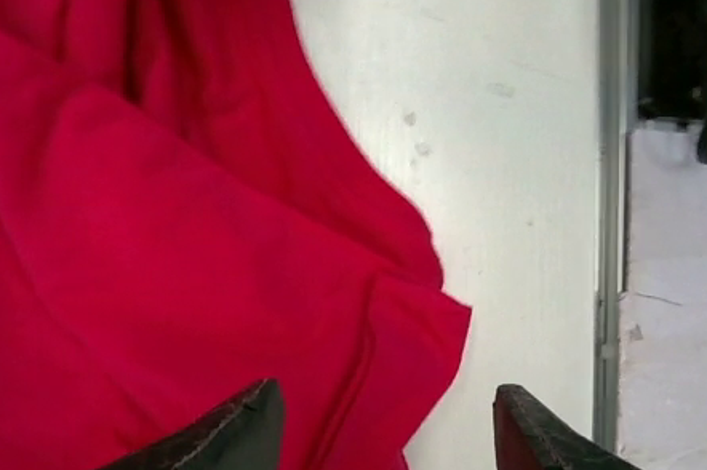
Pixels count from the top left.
[request] is the gripper right of the red cloth @ (x=152, y=226)
[reply] yes
